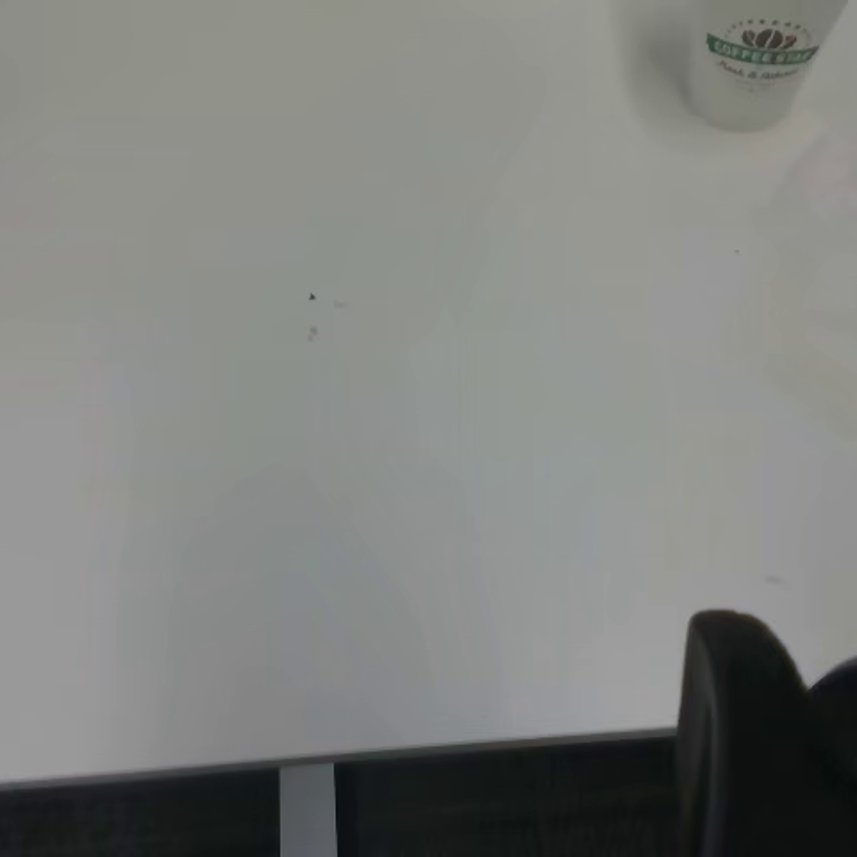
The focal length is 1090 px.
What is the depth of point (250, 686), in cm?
47.3
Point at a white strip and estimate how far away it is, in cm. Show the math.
Location: (306, 784)
Endpoints: (281, 810), (334, 810)
Size in the image = 334 − 281 = 53 px
True size ≈ 5.8 cm
Depth = focal length × true size ÷ size in the image = 1090 × 5.8 ÷ 53 = 119.3 cm
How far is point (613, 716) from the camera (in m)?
0.464
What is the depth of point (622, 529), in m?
0.503
